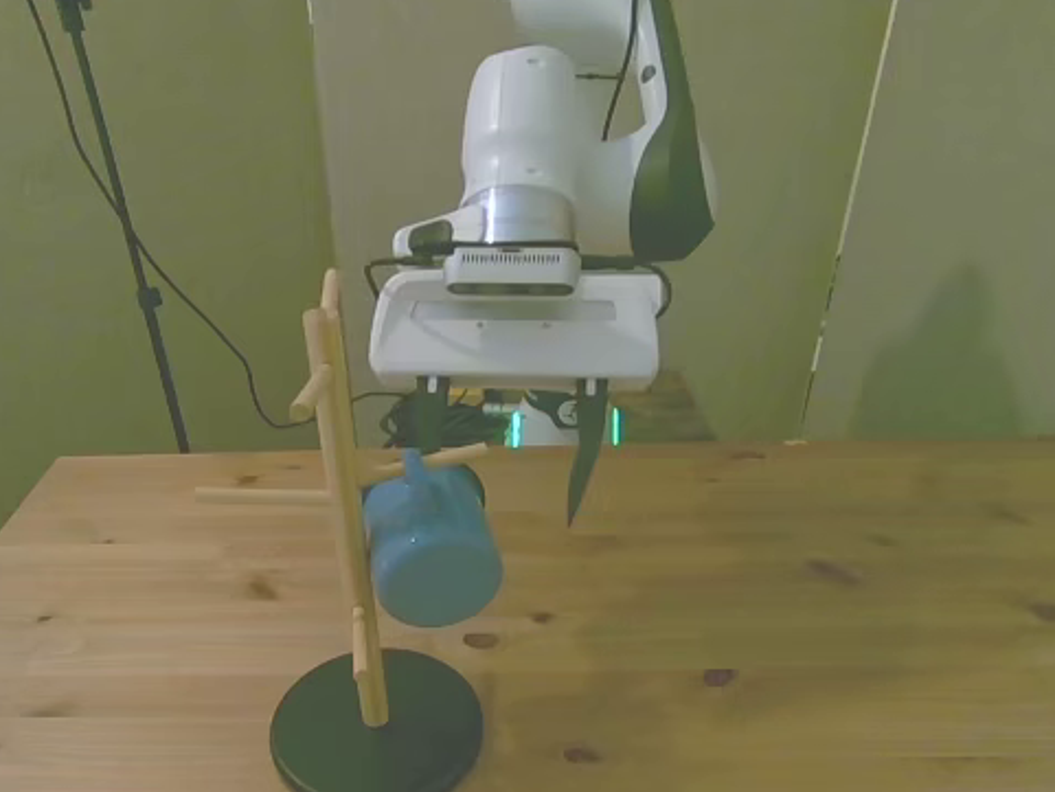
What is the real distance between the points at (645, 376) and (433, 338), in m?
0.148
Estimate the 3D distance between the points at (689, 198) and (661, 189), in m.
0.023
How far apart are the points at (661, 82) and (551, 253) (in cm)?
20.9
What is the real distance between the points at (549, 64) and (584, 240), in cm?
12.8
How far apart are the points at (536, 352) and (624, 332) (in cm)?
6.0
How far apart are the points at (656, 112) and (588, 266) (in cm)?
16.0
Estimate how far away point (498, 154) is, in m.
0.596
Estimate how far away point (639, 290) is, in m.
0.587
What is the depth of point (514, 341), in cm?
59.1
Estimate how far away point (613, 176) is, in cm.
64.9
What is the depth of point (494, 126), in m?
0.598
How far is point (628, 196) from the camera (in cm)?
64.6
